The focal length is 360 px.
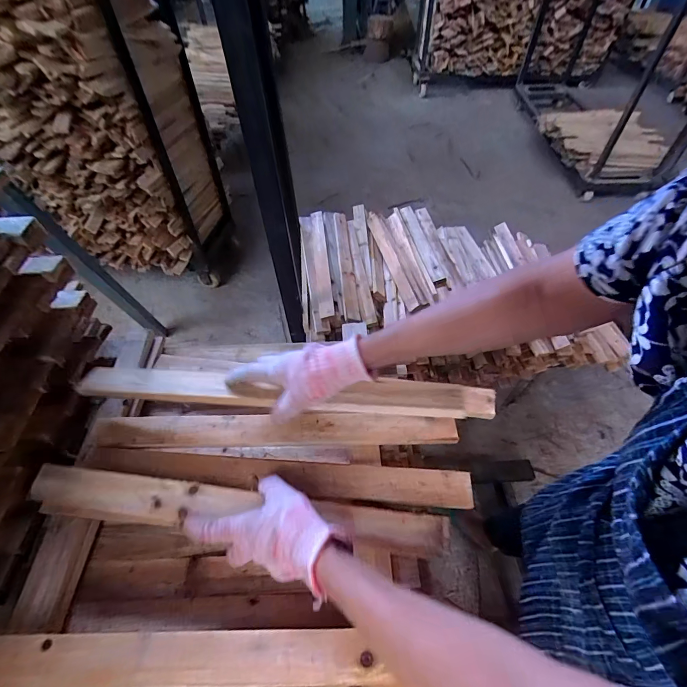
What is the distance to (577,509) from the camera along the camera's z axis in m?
0.488

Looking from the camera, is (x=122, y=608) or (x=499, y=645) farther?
(x=122, y=608)

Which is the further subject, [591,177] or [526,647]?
[591,177]

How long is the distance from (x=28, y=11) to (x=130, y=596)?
137.0 cm

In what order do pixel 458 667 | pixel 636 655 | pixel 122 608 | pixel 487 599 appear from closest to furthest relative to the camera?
pixel 458 667 < pixel 636 655 < pixel 122 608 < pixel 487 599

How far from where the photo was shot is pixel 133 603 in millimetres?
427

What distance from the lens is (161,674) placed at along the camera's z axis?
1.123ft

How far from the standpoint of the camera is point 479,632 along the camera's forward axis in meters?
0.272

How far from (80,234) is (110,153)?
0.420 m

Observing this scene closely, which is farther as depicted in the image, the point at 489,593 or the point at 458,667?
the point at 489,593

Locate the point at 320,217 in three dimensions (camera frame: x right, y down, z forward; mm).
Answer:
(-76, -418, 1204)

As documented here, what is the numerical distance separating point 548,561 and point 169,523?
521mm

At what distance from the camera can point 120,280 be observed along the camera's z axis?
1606 mm

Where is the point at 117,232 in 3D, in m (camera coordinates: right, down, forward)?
(-0.909, -0.447, 1.464)

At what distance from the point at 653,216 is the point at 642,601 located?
330mm

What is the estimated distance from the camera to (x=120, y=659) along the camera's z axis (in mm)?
352

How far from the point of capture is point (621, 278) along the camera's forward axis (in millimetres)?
275

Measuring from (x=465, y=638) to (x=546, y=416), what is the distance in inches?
50.63

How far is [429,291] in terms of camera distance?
1.048 meters

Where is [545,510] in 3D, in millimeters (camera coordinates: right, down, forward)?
(355, 295, 641)

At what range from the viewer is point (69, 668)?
1.144 ft

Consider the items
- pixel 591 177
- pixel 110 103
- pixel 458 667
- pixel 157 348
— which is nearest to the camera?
pixel 458 667

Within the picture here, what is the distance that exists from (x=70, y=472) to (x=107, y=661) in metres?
0.211
